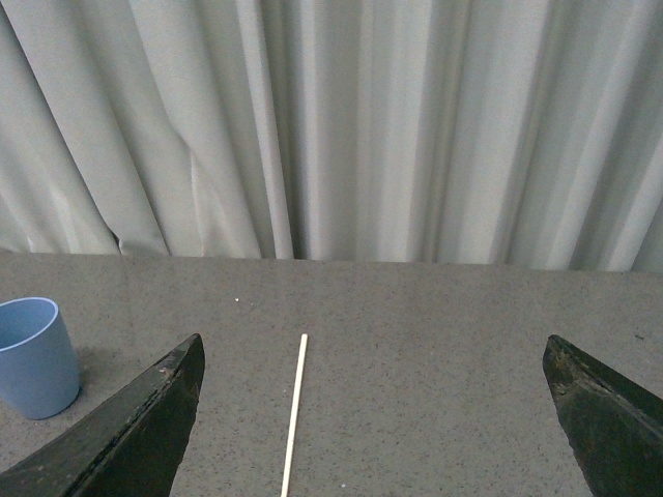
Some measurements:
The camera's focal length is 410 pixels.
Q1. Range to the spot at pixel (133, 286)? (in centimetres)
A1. 61.4 centimetres.

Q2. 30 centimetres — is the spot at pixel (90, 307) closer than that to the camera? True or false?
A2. False.

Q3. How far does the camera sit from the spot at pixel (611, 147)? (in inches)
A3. 22.7 inches.

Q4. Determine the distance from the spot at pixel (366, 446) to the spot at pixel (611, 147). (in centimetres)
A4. 52.7 centimetres.

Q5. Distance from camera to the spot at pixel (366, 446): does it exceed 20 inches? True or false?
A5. False.

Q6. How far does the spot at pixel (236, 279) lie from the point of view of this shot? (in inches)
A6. 24.8 inches.

